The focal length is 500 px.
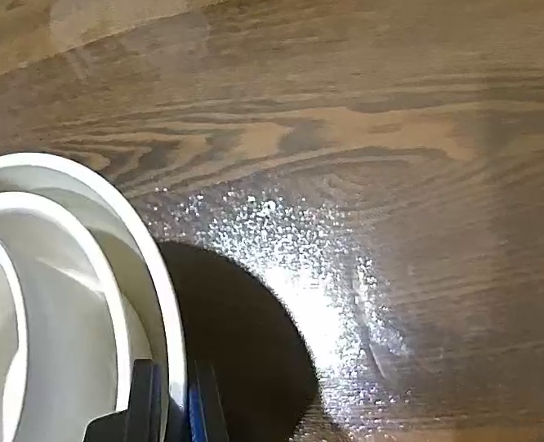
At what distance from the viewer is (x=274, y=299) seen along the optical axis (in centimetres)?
17.1

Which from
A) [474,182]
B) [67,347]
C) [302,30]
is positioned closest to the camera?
[67,347]

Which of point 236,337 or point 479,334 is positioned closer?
point 479,334

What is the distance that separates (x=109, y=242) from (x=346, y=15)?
14.2 cm

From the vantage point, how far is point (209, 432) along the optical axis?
0.089m

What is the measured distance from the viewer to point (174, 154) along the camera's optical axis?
206 mm

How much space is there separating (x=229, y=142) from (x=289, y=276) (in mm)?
61

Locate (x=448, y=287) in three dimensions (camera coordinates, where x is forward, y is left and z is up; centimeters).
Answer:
(15.5, -5.8, -2.0)

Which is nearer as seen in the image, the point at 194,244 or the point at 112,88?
the point at 194,244

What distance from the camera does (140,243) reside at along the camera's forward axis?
120 millimetres

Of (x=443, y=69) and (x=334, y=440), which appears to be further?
(x=443, y=69)

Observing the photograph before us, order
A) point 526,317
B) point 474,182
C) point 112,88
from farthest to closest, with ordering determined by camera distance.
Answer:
point 112,88
point 474,182
point 526,317

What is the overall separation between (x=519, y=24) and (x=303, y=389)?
164mm

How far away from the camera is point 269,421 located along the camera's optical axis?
0.512 feet

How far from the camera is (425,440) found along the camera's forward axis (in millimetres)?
140

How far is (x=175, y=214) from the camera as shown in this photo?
195 mm

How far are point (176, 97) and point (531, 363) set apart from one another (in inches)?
6.93

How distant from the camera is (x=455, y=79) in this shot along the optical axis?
0.179 metres

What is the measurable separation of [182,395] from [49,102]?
0.199 m

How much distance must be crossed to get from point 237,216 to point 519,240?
0.333 feet

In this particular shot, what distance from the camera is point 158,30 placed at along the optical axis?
0.237m

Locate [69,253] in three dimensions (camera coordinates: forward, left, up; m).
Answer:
(0.131, 0.056, -0.009)

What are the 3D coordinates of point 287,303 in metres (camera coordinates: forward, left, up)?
(0.169, -0.005, -0.028)
